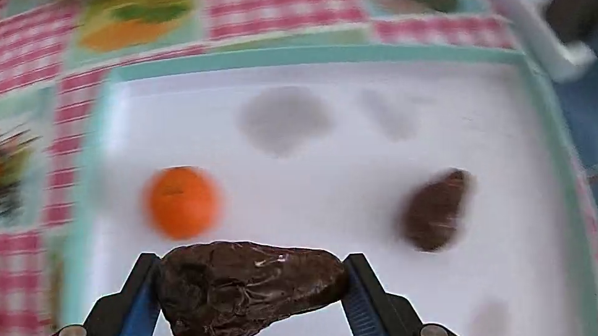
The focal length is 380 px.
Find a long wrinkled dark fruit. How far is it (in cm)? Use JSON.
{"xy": [221, 293], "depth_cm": 9.9}
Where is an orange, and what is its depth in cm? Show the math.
Location: (183, 198)
Endpoints: (148, 211), (217, 192)
Size in the image = sqrt((217 - 148)^2 + (211 - 192)^2) = 72 px
True size ≈ 3.7 cm
Depth = focal length * true size / size in the image = 380 * 3.7 / 72 = 19.5 cm
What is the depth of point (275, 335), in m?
0.183
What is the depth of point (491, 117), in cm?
22.3
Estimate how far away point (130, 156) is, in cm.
23.7
